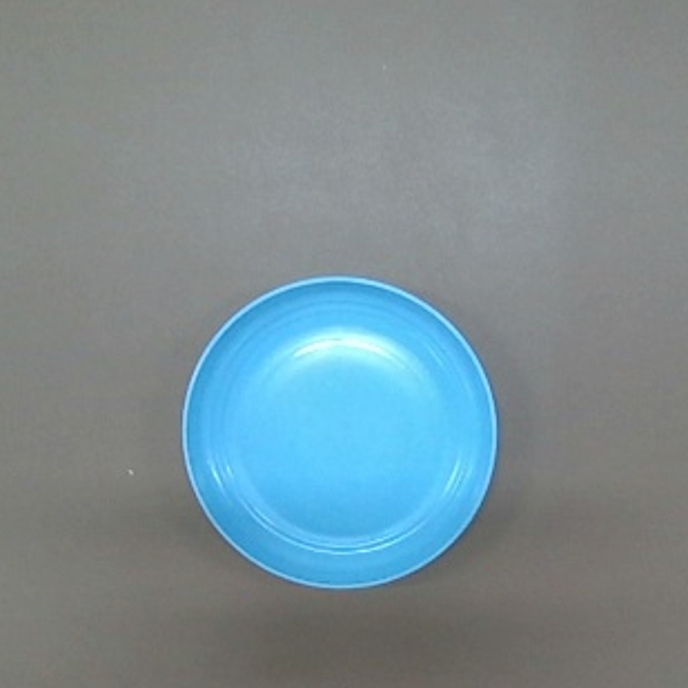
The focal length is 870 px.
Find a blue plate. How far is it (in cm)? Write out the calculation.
Pixel: (341, 413)
Edge pixels: (183, 433), (495, 433)
Apparent size = 495 - 183 = 312 px
Actual size ≈ 19.5 cm
Depth = focal length · actual size / apparent size = 870 · 19.5 / 312 = 54.4 cm
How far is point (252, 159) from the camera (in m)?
0.534
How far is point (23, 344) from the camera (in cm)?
55.2
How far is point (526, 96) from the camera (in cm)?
52.9
